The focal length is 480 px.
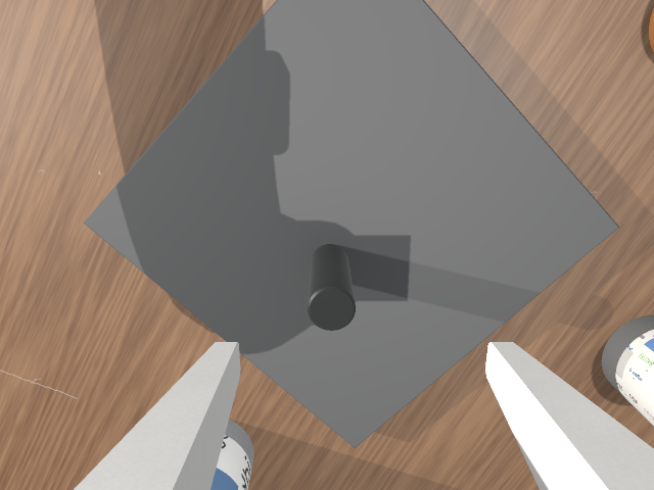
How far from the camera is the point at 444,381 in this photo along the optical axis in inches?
11.68

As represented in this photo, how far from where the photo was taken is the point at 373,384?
272 mm

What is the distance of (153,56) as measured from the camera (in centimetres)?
24.1

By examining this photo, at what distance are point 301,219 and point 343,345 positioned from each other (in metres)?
0.07

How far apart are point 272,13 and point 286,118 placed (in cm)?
4.6

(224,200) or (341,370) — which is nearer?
(224,200)

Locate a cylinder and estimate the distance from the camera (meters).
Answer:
[330,289], 0.190 meters

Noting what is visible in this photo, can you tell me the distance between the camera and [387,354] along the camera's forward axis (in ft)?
0.88

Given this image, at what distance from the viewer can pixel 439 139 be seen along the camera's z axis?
23.3cm

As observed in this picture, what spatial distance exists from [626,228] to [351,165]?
163mm

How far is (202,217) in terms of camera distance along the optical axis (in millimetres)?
243

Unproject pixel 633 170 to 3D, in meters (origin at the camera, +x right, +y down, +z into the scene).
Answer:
(0.167, -0.040, 0.259)

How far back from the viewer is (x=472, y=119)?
0.755ft

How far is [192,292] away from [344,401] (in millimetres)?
107

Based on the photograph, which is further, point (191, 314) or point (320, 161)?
point (191, 314)

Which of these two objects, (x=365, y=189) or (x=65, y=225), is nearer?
(x=365, y=189)

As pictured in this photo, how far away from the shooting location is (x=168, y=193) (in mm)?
240

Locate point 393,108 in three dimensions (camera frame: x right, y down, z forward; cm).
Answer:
(3.2, -6.5, 22.8)

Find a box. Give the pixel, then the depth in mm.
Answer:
[364, 180], 238 mm
